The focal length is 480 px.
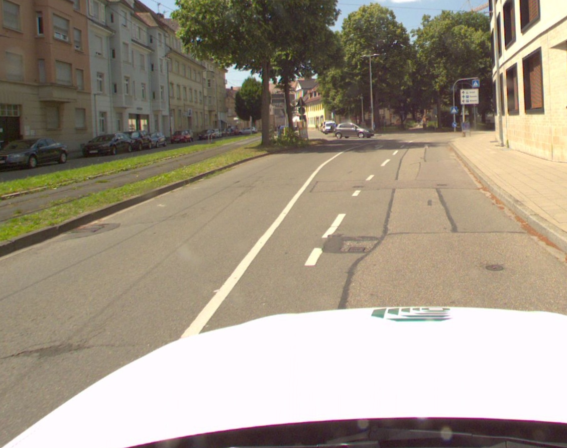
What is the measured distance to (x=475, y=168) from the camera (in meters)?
13.2

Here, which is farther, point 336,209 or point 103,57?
point 103,57

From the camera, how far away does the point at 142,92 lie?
189ft

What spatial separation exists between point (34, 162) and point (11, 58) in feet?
36.2

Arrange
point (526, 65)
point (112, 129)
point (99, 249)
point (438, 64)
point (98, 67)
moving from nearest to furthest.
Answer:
point (99, 249) < point (526, 65) < point (98, 67) < point (112, 129) < point (438, 64)

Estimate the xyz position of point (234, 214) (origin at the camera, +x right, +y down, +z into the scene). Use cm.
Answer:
(-79, -20, 927)

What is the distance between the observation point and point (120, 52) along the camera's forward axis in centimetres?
4789

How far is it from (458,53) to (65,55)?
4319cm

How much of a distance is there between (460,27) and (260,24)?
127 feet

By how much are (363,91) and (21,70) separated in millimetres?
38291

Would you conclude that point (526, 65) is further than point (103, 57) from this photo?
No

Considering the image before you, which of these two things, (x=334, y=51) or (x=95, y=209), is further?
(x=334, y=51)

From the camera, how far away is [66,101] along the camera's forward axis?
38280mm

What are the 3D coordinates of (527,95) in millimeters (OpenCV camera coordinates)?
(9018, -4528, 16063)

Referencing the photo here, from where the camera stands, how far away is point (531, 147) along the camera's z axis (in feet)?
51.2

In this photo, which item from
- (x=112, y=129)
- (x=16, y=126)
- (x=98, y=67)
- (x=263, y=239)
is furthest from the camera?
(x=112, y=129)

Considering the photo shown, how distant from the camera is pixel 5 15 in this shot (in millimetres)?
32761

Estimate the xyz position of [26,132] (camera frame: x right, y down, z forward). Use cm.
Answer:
(-1575, -606, 3519)

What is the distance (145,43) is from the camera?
191 feet

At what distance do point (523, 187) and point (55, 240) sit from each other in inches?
319

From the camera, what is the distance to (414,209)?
8149mm

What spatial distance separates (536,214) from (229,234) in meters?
4.52

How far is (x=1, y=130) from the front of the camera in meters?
33.1
